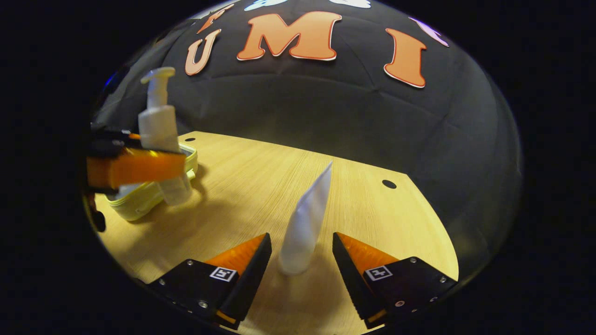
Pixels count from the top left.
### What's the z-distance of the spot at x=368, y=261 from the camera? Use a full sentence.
The distance from the camera to the spot at x=368, y=261 is 85 mm.

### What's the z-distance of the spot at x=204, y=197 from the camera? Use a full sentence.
The distance from the camera to the spot at x=204, y=197 is 264 mm.

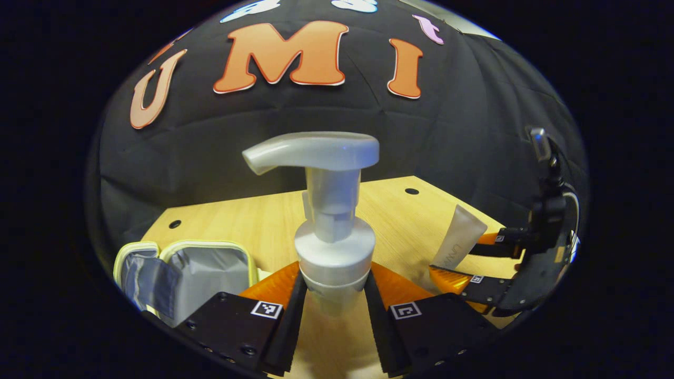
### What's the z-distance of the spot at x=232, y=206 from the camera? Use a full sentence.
The distance from the camera to the spot at x=232, y=206 is 485 mm.

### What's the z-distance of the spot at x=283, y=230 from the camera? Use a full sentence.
The distance from the camera to the spot at x=283, y=230 is 389 mm.

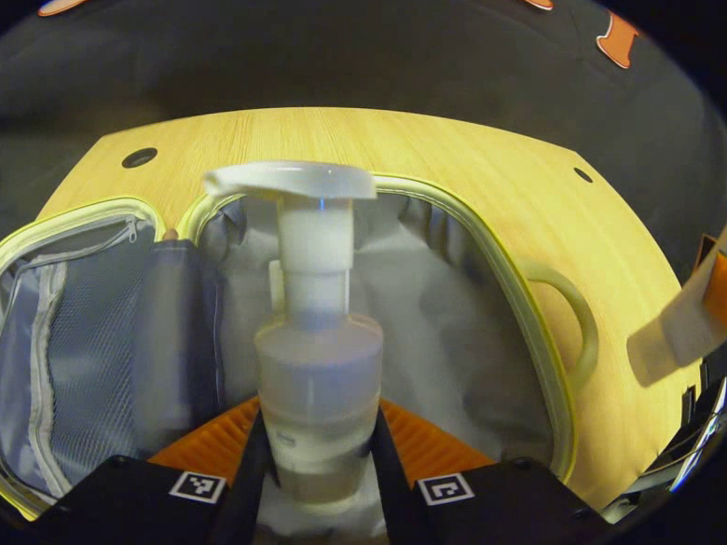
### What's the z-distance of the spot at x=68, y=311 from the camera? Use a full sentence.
The distance from the camera to the spot at x=68, y=311 is 140 mm.

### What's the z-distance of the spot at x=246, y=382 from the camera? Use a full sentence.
The distance from the camera to the spot at x=246, y=382 is 163 mm.

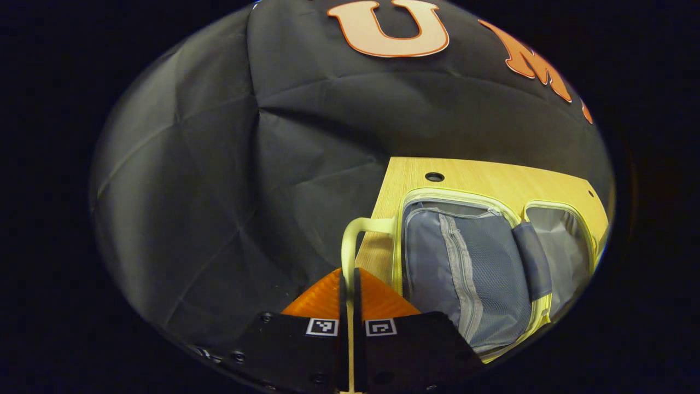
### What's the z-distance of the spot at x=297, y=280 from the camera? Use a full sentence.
The distance from the camera to the spot at x=297, y=280 is 635 mm.

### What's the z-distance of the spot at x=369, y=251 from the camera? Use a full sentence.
The distance from the camera to the spot at x=369, y=251 is 253 mm.

